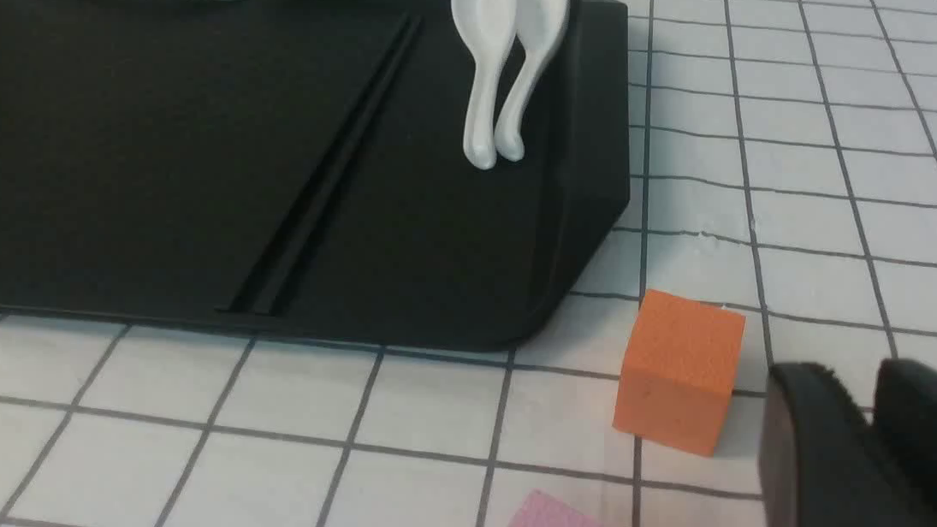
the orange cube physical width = 3.4 cm
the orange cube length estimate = 4.8 cm
